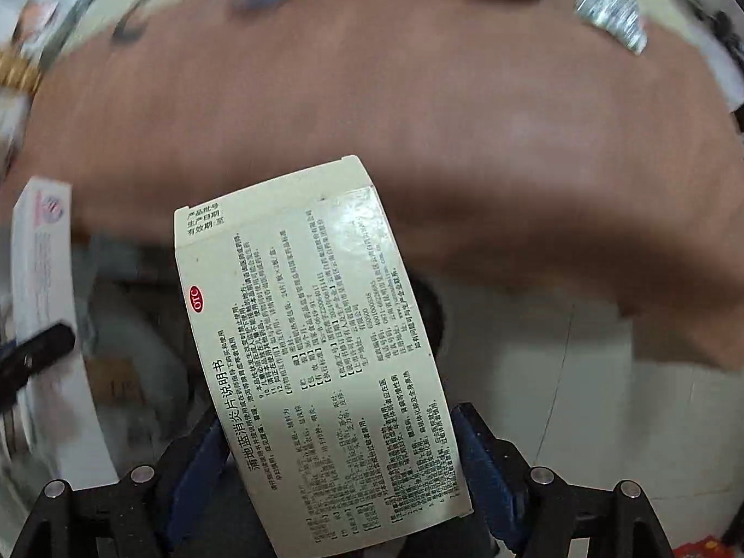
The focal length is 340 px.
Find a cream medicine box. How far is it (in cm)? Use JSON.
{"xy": [311, 350], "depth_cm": 10.1}
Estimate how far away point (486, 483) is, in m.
0.078
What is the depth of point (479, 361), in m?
0.782
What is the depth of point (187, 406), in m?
0.685
